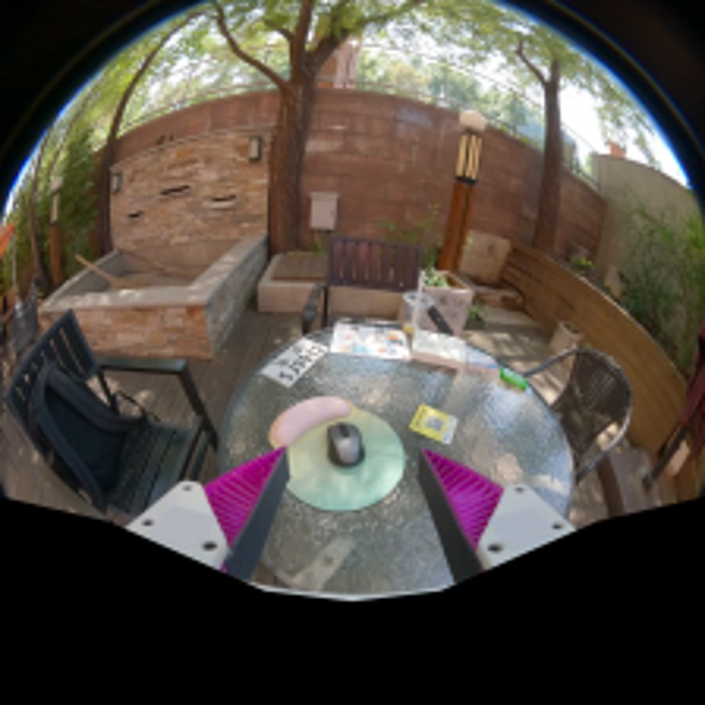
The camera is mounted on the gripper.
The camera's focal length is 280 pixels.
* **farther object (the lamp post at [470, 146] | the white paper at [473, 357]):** the lamp post
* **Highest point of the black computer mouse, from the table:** 1.6 in
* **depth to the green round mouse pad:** 16.1 in
